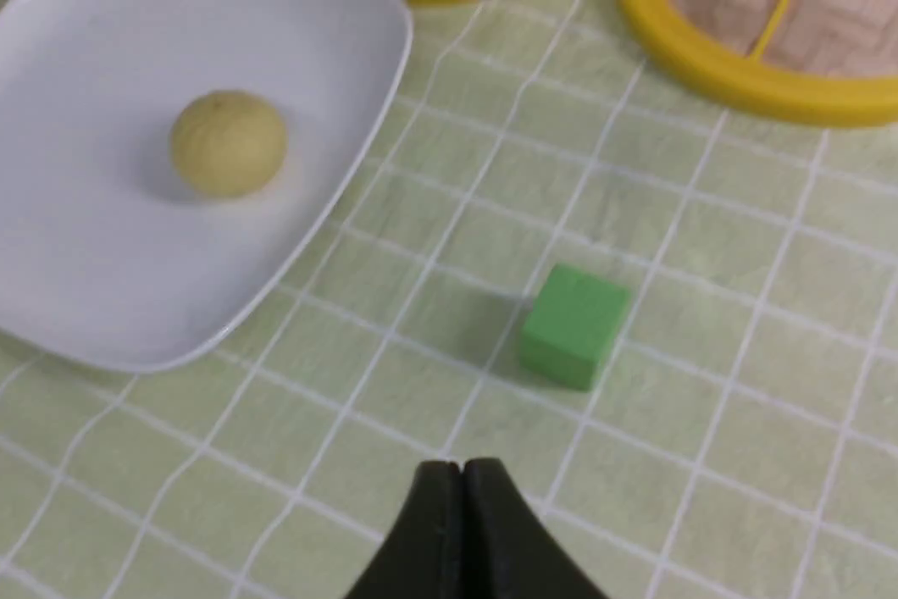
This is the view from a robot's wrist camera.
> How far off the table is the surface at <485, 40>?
0.0 centimetres
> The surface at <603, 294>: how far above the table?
3.5 centimetres
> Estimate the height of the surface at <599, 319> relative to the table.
3.5 centimetres
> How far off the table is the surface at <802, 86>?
1.7 centimetres
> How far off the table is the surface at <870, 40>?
2.3 centimetres
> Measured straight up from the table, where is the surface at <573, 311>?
3.5 centimetres
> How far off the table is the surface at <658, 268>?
0.0 centimetres
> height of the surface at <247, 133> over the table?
3.9 centimetres
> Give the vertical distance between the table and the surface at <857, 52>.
2.1 centimetres
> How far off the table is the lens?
32.3 centimetres
